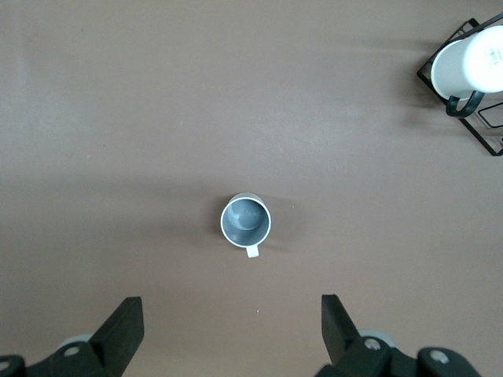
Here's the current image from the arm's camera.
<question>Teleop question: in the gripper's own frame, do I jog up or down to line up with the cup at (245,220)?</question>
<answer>Down</answer>
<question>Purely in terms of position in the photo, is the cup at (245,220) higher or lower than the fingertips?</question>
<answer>Higher</answer>
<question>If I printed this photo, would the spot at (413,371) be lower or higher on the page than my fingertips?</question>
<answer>Lower</answer>
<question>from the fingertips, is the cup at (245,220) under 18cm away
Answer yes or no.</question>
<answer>No</answer>
